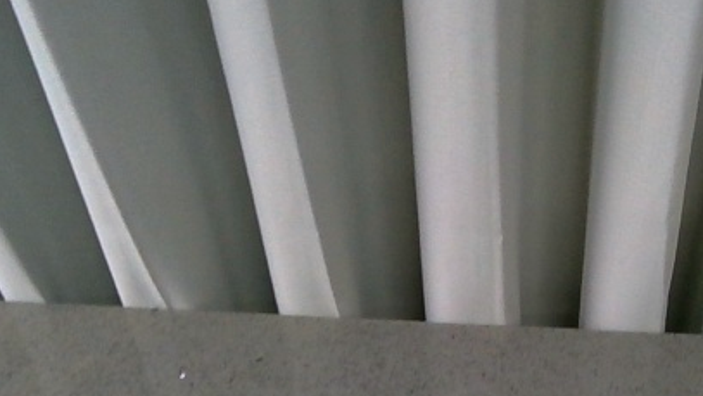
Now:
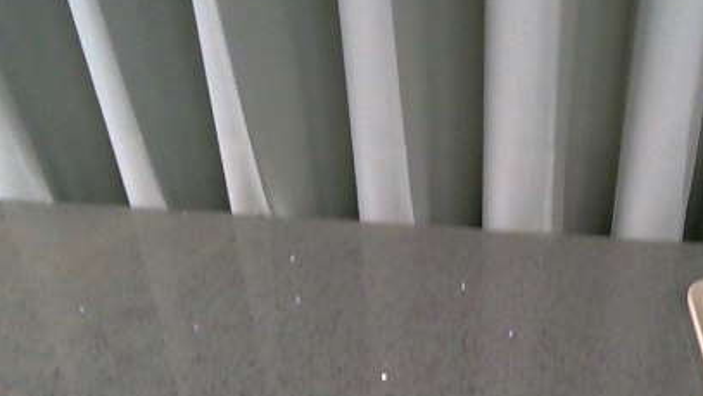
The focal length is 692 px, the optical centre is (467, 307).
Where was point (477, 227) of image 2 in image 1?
[416, 317]
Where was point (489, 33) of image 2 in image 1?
[412, 98]
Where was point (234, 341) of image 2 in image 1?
out of view
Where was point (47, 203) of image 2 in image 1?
out of view
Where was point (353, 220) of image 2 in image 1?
[266, 312]
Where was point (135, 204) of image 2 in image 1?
[9, 298]
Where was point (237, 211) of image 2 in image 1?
[129, 304]
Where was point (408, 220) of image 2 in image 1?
[331, 311]
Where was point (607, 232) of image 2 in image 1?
[573, 322]
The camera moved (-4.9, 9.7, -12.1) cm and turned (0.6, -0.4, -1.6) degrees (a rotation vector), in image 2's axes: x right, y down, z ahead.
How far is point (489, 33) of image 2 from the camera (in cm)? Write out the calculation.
Same point in image 1: (412, 98)
Lens distortion: small
With the camera's turn undone = (412, 98) rotated by (-0.6, 0.4, 1.6) degrees = (423, 105)
Shift in y = 105 - 33 = 72 px
Pixels from centre = 105 - 307 = -202 px
Depth = (focal length × move down - pixels from centre × move ahead) / shift = (692 × 9.7 - (-202) × (-12.1)) / 72 = (6712.4 - 2444.2) / 72 = 4268.2 / 72 = 59.3 cm
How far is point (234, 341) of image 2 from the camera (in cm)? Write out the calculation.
Same point in image 1: out of view, so can't triangulate
Depth ≈ 52.9 cm
